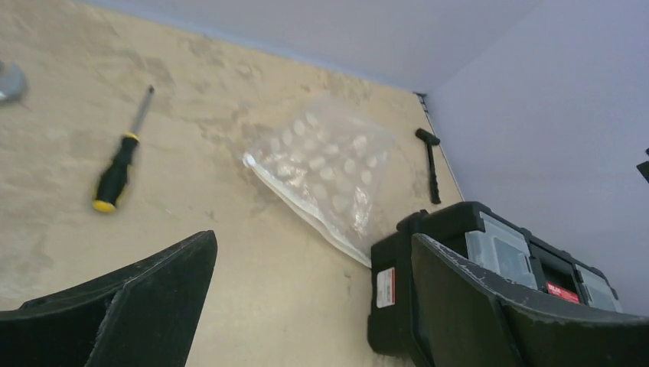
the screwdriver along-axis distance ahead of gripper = 178 millimetres
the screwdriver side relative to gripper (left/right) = Left
